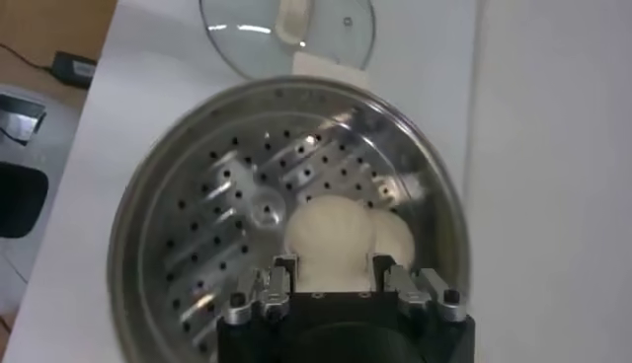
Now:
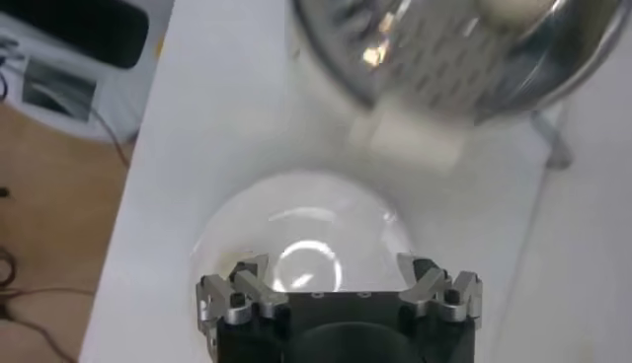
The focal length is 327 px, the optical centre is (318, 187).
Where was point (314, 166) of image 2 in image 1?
out of view
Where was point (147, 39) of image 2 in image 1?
[46, 197]
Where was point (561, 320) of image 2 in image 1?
out of view
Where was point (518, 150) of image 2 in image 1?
hidden
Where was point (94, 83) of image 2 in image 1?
out of view
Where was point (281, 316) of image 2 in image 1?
on the gripper
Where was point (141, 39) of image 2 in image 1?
[39, 198]
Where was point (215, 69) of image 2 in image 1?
[91, 306]
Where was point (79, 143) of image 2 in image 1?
out of view
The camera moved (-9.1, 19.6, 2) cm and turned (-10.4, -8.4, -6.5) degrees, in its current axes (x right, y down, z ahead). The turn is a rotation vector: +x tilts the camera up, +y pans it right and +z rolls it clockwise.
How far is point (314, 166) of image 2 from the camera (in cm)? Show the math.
In image 1: out of view, so can't triangulate
Estimated depth ≈ 45.7 cm
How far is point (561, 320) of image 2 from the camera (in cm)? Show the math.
In image 1: out of view, so can't triangulate
Estimated depth ≈ 53.9 cm
